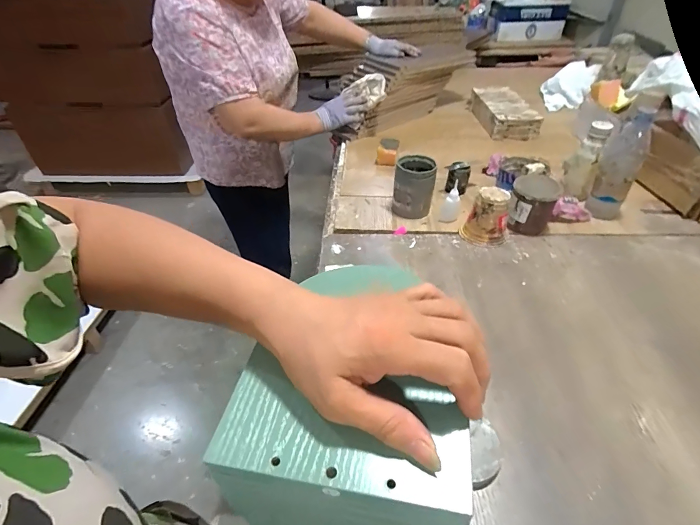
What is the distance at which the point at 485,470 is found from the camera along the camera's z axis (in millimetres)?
408

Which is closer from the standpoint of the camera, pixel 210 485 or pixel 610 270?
pixel 610 270

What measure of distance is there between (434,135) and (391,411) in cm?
110.7

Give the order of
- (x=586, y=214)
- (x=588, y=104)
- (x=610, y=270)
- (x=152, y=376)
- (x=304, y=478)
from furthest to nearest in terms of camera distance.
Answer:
1. (x=152, y=376)
2. (x=588, y=104)
3. (x=586, y=214)
4. (x=610, y=270)
5. (x=304, y=478)

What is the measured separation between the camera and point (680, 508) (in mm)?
391

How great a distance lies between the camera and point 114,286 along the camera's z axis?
10.82 inches

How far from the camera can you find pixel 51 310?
0.772 ft

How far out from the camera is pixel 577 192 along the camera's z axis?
849 mm

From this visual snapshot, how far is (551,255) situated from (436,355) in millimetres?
610

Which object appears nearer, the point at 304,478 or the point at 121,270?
the point at 304,478

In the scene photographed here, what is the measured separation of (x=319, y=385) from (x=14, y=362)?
0.17 m

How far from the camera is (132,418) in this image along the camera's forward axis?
1397 millimetres

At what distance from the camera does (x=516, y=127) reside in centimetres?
110.3

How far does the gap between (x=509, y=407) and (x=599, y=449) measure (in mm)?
105

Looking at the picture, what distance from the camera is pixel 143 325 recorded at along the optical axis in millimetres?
1664

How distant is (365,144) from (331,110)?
140 millimetres

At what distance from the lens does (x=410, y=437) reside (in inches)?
7.76

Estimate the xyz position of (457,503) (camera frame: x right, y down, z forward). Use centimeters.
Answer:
(5.4, 12.1, 18.6)

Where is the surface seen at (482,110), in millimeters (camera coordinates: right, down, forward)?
(438, -500, 1218)

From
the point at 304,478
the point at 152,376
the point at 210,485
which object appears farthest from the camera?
the point at 152,376

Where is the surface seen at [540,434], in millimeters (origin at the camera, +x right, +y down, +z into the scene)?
(231, 207, 446)

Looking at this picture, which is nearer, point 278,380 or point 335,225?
point 278,380

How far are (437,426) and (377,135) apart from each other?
103.0 cm
